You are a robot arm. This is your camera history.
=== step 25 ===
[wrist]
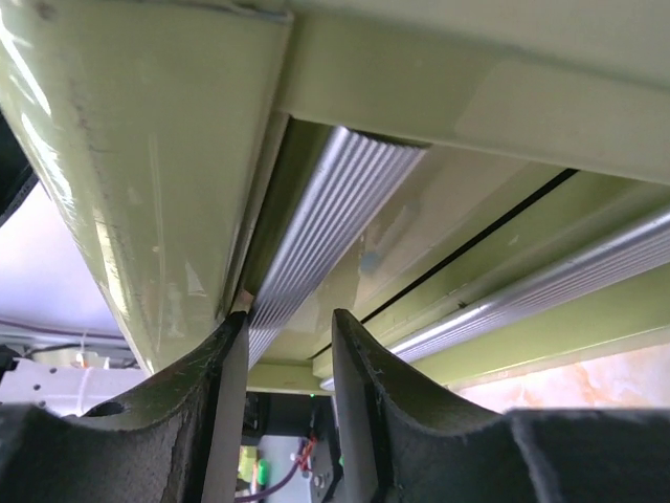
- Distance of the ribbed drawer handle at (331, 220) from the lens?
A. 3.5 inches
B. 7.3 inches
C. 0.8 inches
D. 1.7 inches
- A
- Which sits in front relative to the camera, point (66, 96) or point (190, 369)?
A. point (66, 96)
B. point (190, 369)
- A
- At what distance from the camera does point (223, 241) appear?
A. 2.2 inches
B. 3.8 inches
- B
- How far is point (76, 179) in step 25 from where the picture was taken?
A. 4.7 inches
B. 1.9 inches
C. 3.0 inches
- C
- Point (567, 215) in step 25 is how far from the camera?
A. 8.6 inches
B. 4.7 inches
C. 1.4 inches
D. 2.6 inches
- B
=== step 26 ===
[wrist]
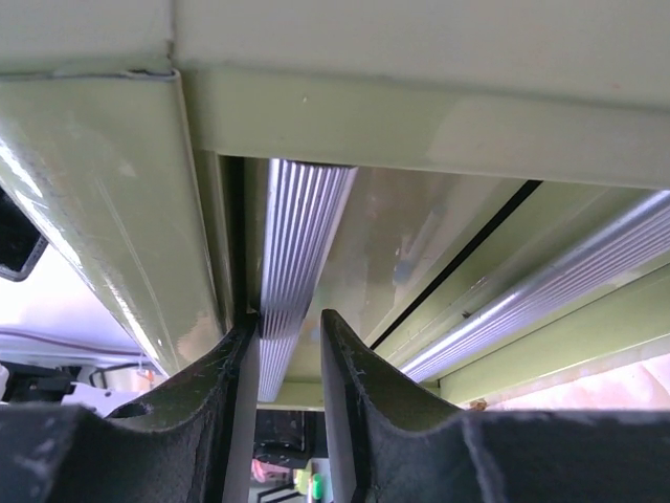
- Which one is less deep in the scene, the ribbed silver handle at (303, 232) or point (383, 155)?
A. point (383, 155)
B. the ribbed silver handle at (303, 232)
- A
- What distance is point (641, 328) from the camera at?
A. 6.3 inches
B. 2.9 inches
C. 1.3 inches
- A
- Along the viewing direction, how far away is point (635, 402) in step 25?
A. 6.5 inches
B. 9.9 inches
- A
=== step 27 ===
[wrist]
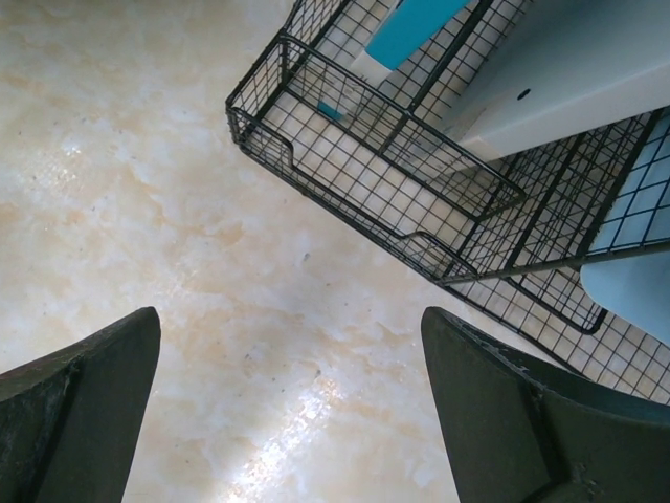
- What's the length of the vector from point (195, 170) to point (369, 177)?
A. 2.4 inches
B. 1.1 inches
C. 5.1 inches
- C
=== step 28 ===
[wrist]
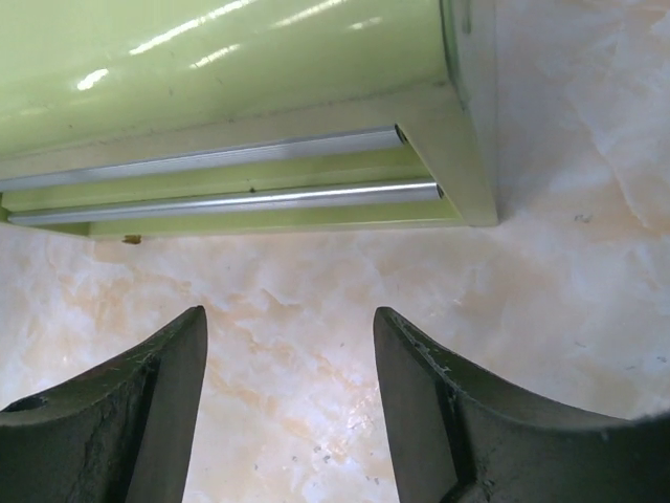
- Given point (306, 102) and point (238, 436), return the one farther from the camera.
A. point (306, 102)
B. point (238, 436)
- B
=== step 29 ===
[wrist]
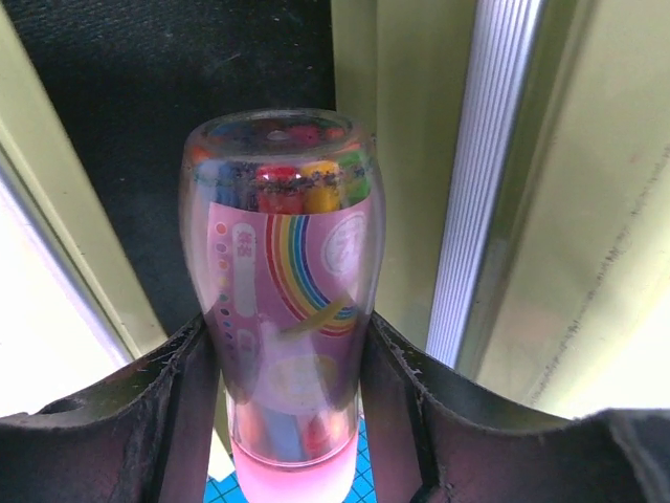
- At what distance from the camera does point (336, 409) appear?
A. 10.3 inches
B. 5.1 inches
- B
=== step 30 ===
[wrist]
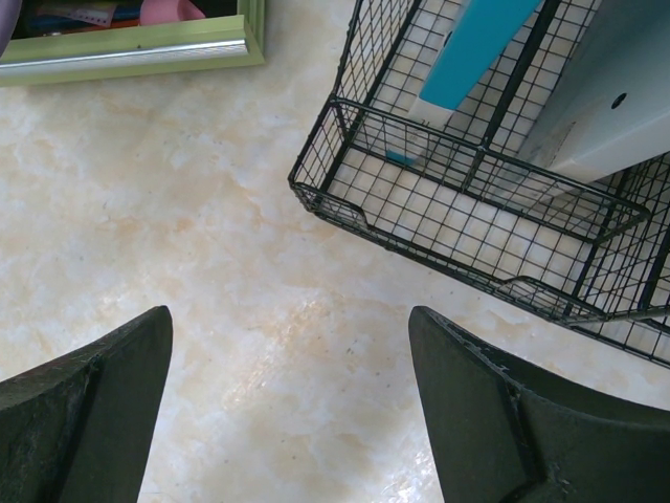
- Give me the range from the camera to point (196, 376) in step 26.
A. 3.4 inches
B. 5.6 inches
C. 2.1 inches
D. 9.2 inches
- A
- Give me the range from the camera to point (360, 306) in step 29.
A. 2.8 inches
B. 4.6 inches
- B
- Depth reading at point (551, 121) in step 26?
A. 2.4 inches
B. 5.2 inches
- A
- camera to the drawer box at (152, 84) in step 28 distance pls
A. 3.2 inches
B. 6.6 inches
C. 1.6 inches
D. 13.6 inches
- A
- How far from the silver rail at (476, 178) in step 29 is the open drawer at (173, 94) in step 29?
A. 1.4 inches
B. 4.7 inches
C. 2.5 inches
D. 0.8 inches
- B
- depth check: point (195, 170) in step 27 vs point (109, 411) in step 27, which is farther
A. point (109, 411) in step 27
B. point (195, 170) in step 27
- B
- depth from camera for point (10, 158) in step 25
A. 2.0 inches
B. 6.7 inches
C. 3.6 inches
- B
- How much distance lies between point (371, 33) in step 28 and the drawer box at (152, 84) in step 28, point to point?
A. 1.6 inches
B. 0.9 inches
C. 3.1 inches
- A
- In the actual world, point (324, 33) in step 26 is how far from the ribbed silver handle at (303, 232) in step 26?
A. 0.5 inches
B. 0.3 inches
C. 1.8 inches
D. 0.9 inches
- C
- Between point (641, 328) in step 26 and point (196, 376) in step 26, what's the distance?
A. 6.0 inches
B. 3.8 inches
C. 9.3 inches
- A
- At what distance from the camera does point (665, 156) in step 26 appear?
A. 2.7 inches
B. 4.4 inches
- A
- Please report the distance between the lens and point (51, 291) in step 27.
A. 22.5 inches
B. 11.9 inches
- B
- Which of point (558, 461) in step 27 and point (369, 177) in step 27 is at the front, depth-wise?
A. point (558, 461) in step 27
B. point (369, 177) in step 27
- A
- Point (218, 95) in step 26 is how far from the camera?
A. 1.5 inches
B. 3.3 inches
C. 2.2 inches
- C
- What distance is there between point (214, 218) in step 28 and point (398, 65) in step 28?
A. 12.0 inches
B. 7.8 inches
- B
